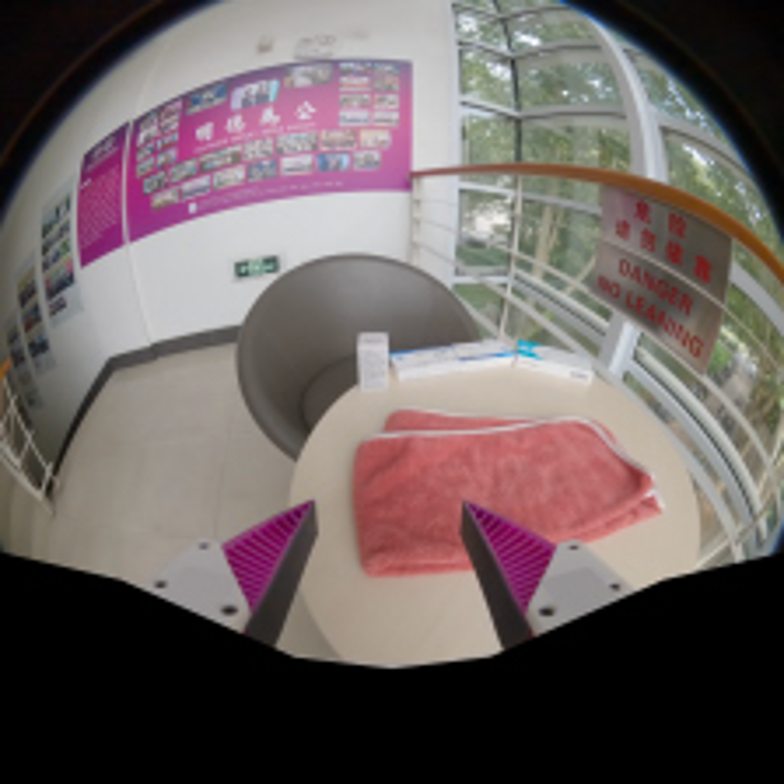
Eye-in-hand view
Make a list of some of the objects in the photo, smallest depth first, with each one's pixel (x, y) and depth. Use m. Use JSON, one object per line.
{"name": "red towel", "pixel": [568, 477], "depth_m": 0.298}
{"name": "small white box", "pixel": [372, 348], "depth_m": 0.432}
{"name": "small white box", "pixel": [418, 362], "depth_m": 0.499}
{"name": "small white box", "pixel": [481, 355], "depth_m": 0.518}
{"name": "small white box", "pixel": [530, 355], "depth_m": 0.519}
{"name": "gray round chair", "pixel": [299, 337], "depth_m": 0.983}
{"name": "green exit sign", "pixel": [267, 264], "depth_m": 1.971}

